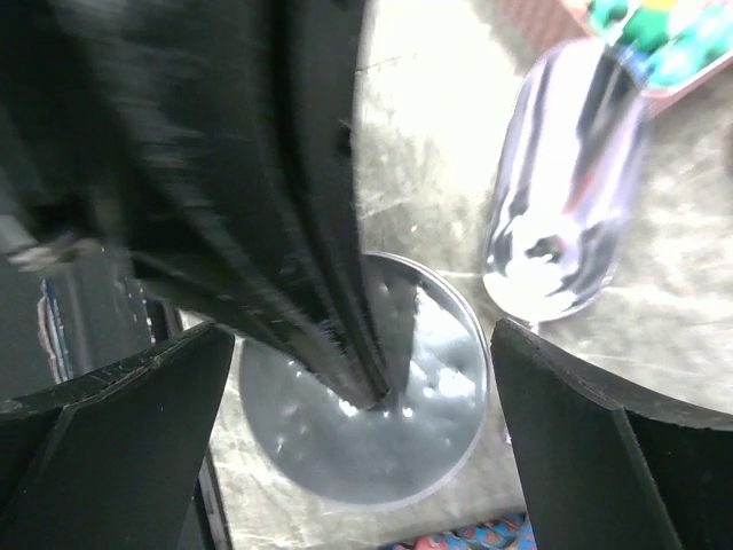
The forward offset of the shiny metal scoop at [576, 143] from the gripper's fingertips along the gripper's pointing direction is 7.2 cm.
I need to move sideways to line up with the dimpled round silver lid, and the move is 0.7 cm right.
Horizontally, the shiny metal scoop is offset from the gripper to the right.
